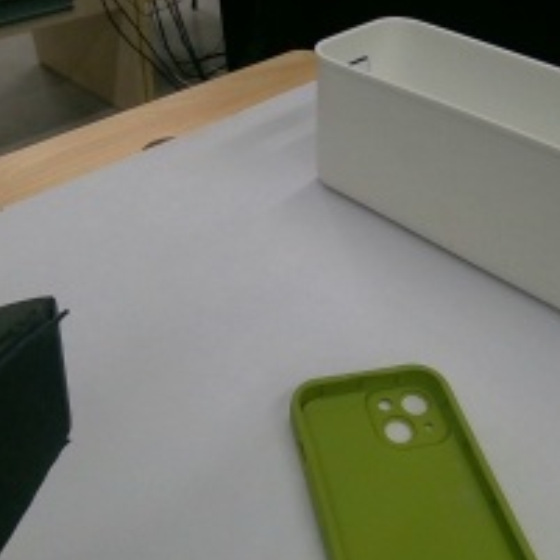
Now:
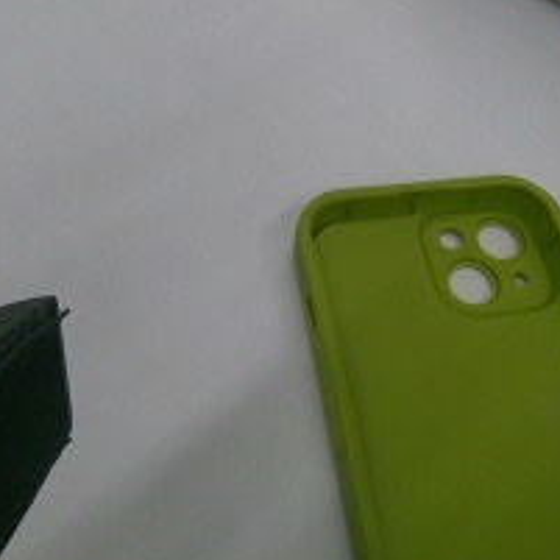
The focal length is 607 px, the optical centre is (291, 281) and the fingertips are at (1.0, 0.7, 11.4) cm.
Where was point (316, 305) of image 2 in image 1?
[305, 446]
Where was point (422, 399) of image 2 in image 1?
[371, 500]
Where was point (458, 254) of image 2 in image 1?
[389, 413]
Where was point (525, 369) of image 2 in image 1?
[432, 479]
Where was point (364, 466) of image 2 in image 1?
[339, 541]
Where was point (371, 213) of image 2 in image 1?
[336, 391]
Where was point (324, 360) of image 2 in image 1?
[311, 479]
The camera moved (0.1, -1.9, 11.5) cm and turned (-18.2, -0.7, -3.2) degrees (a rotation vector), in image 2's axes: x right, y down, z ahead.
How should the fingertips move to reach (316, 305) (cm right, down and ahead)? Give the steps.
Match in image 1: (305, 446)
Lens distortion: small
Corrected for the turn = (305, 446) rotated by (18.2, 0.7, 3.2) degrees = (308, 250)
Shift in y = 250 - 305 = -55 px
Pixels from centre = 250 - 281 = -31 px
Depth = (focal length * move down - pixels from centre * move ahead) / shift = (607 * (-1.9) - (-31) * 11.5) / (-55) = (-1153.3 - (-356.5)) / (-55) = -796.8 / (-55) = 14.5 cm
Right of the camera = (x - centre x) * depth / focal length = (316 - 291) * 14.5 / 607 = 0.6 cm
Down from the camera = (y - centre y) * depth / focal length = (305 - 281) * 14.5 / 607 = 0.6 cm
Offset = (right, down, depth) - fingertips = (0.6, 0.6, 14.5) - (1.0, 0.7, 11.4) = (-0.4, -0.1, 3.1) cm
Between the fingers? no
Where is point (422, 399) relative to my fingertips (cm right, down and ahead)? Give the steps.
Match in image 1: (371, 500)
Lens distortion: small
Corrected for the turn = (371, 500) rotated by (18.2, 0.7, 3.2) degrees = (367, 303)
Shift in y = 303 - 399 = -96 px
Pixels from centre = 303 - 281 = 22 px
Depth = (focal length * move down - pixels from centre * move ahead) / shift = (607 * (-1.9) - 22 * 11.5) / (-96) = (-1153.3 - 253) / (-96) = -1406.3 / (-96) = 14.6 cm
Right of the camera = (x - centre x) * depth / focal length = (422 - 291) * 14.6 / 607 = 3.2 cm
Down from the camera = (y - centre y) * depth / focal length = (399 - 281) * 14.6 / 607 = 2.8 cm
Offset = (right, down, depth) - fingertips = (3.2, 2.8, 14.6) - (1.0, 0.7, 11.4) = (2.2, 2.1, 3.2) cm
Between the fingers? no
